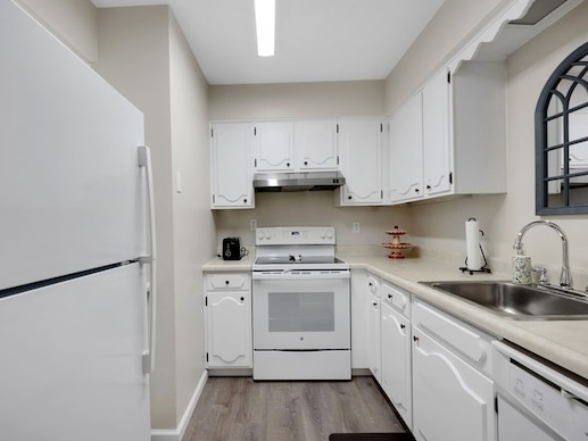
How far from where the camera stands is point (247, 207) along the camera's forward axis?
111 inches

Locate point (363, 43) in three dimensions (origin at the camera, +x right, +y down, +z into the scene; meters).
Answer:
(0.51, -1.33, 2.38)

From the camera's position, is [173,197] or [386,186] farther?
[386,186]

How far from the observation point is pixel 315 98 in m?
2.96

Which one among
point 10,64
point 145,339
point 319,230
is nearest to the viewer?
point 10,64

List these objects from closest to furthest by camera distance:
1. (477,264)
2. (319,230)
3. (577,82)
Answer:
(577,82), (477,264), (319,230)

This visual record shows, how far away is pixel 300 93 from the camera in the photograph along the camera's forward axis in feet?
9.68

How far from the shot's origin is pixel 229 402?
2.11m

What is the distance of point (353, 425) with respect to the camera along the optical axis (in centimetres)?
191

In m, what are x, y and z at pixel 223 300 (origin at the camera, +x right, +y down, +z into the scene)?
(-0.58, 0.65, 2.42)

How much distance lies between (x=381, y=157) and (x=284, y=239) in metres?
1.19

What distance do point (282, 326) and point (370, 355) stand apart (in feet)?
2.33

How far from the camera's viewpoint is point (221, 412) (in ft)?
6.58

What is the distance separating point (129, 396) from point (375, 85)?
120 inches

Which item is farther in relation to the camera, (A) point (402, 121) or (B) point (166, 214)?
(A) point (402, 121)

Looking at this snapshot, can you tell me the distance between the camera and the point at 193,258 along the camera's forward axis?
2.18 meters

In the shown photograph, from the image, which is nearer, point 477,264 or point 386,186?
point 477,264

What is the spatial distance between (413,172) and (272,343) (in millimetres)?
1729

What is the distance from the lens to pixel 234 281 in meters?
2.43

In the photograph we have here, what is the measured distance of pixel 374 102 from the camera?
118 inches

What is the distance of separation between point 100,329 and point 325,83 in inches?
112

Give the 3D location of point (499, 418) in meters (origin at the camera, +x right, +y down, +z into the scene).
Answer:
(0.68, 0.66, 1.06)

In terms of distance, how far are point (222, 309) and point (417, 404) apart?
148 cm
